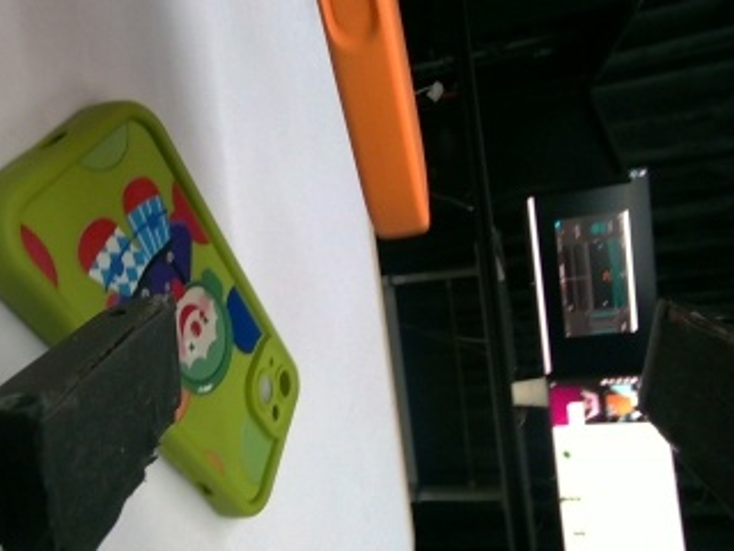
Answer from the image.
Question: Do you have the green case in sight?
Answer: Yes.

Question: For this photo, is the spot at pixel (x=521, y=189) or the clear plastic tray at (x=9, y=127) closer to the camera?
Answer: I can't spot any clear plastic tray.

